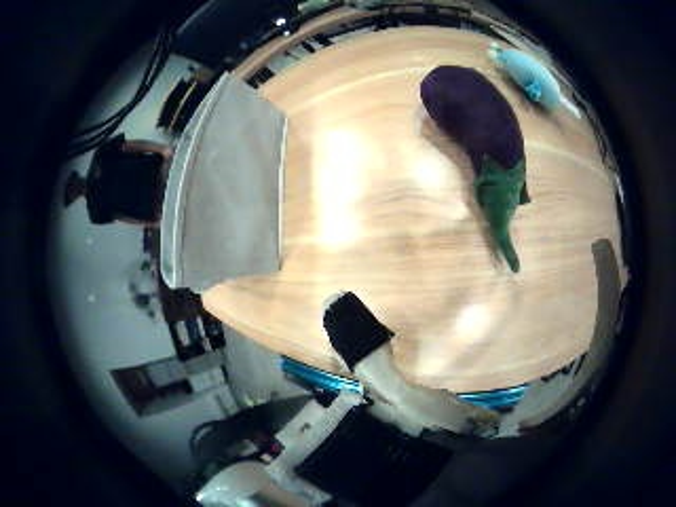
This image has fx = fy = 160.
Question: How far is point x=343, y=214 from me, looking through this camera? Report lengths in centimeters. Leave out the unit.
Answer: 20.2

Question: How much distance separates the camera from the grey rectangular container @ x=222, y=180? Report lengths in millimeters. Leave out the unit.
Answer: 160

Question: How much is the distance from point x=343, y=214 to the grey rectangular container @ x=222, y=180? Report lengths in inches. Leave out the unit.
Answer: 6.3

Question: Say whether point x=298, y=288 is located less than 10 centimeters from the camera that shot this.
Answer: No

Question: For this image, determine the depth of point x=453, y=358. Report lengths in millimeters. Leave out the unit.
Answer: 136

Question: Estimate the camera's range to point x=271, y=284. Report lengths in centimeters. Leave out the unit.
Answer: 26.6

